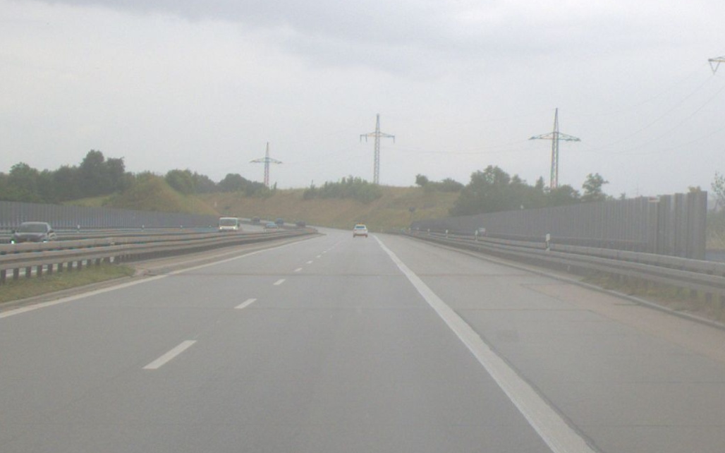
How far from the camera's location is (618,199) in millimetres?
78986

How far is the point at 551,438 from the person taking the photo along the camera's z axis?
1694 centimetres

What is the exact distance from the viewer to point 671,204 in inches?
2533

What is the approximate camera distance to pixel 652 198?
67.7 m

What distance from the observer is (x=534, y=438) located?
55.5 feet

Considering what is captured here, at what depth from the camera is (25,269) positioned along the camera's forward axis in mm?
52565
